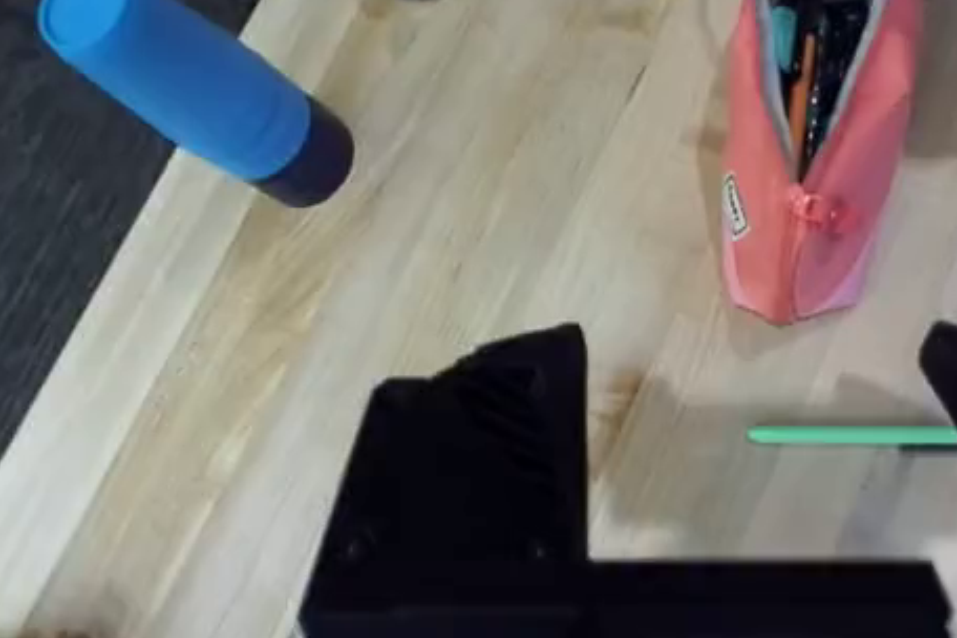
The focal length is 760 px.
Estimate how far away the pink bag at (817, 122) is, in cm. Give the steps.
Actual size ≈ 9.5 cm
Endpoints: (729, 115), (905, 130)
Apparent size = √((905 − 729)² + (130 − 115)²) = 177 px
Depth = focal length × actual size ÷ apparent size = 760 × 9.5 ÷ 177 = 40.8 cm
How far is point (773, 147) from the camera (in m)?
0.387
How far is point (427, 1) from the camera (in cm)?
57.1
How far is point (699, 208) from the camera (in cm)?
49.0
